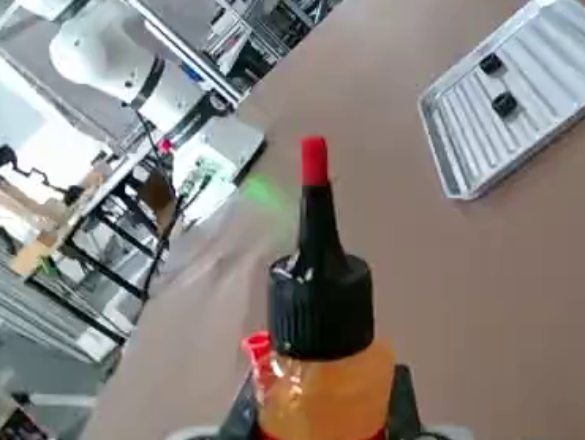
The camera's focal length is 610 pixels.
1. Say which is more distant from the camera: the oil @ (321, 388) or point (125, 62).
Point (125, 62) is the farther one.
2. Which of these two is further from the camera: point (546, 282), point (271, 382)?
Point (546, 282) is the farther one.
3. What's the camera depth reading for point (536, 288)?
Roughly 38 centimeters.
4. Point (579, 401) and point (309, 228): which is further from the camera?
I think point (579, 401).
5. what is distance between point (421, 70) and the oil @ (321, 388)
Approximately 76 centimeters.
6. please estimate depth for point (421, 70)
Close to 82 centimeters.
